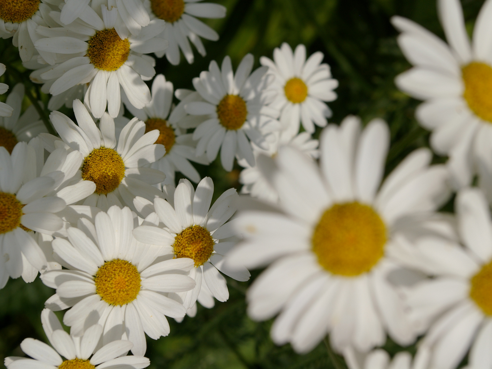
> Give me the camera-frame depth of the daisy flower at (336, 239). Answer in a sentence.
Along the camera's viewing axis, the daisy flower at (336, 239) is 10.5 cm out.
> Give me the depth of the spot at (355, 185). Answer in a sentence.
Along the camera's viewing axis, the spot at (355, 185) is 10.8 cm out.
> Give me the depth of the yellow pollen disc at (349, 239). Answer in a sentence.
Along the camera's viewing axis, the yellow pollen disc at (349, 239) is 10.5 cm out.
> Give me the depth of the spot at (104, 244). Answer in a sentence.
Along the camera's viewing axis, the spot at (104, 244) is 14.0 cm out.
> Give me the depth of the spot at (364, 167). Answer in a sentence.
Along the camera's viewing axis, the spot at (364, 167) is 10.6 cm out.
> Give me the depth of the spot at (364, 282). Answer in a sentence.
Along the camera's viewing axis, the spot at (364, 282) is 10.8 cm out.
